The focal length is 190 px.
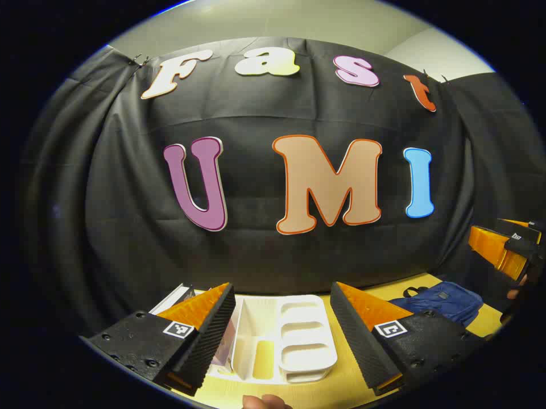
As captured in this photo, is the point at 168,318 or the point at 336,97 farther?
the point at 336,97

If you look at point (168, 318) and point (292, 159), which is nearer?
point (168, 318)

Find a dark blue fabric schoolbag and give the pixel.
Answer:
(445, 301)

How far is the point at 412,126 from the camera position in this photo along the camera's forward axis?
18.70 inches

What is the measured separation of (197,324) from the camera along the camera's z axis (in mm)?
69

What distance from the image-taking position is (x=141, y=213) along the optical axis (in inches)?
21.65

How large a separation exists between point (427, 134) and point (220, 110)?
790 millimetres

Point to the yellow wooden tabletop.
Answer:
(317, 392)

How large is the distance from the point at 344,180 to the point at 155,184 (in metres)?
0.64

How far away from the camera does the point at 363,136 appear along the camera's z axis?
48.2 cm

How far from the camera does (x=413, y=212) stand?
0.53 m

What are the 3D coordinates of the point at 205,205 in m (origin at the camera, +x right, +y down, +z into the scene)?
(-0.213, 0.004, 0.548)

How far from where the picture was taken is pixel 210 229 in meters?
0.55

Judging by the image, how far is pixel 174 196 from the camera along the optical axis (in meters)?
0.56

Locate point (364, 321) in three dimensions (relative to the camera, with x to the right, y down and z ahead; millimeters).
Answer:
(47, 70, 67)

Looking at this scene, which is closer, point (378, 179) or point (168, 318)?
point (168, 318)

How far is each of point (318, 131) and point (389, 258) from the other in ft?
1.88

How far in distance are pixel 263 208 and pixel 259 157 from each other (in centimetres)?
17.5

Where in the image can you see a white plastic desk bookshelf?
[283, 341]

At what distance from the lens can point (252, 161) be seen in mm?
520
